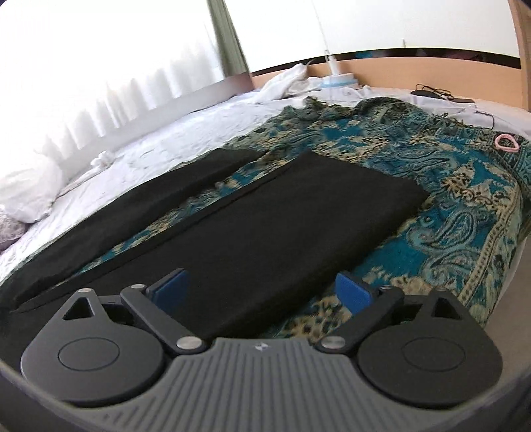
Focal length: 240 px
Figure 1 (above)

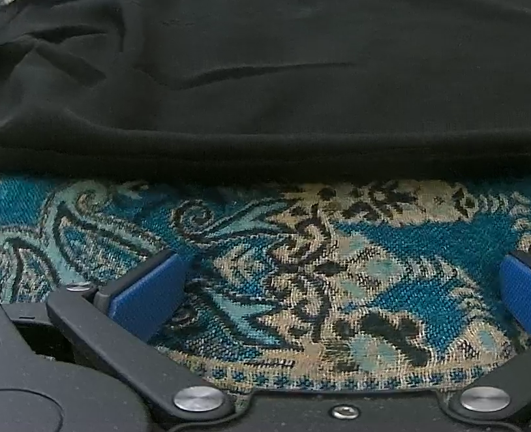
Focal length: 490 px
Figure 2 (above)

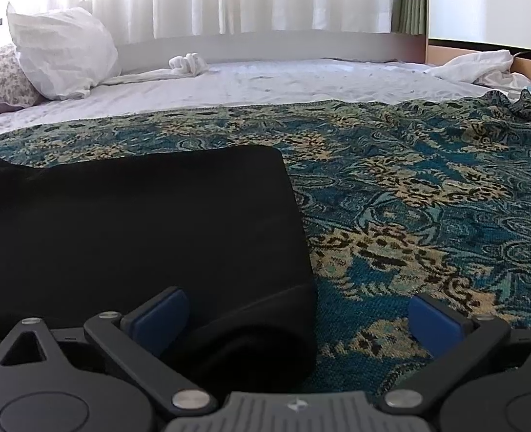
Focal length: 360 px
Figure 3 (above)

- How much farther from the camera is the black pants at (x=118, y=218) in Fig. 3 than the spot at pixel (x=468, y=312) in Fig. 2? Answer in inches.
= 2.6
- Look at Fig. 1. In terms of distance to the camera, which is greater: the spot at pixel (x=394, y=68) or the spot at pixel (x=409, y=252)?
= spot at pixel (x=394, y=68)
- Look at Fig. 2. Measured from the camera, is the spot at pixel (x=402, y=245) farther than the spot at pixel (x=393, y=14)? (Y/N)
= N
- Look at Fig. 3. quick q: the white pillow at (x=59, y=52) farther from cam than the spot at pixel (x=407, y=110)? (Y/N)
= Y
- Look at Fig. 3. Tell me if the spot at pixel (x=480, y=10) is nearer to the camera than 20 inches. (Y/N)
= N
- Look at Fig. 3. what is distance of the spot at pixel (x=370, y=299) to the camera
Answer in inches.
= 6.4
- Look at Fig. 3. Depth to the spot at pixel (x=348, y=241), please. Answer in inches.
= 8.3
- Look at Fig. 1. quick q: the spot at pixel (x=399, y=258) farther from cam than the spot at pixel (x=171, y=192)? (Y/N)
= N
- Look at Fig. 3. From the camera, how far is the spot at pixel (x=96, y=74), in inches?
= 44.4
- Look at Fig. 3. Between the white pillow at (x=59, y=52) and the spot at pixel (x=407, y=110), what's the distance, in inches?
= 40.9
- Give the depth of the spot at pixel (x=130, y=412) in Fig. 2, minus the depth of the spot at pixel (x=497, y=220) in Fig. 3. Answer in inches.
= -5.9
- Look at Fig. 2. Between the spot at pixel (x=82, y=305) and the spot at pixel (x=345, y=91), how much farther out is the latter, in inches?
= 5.0
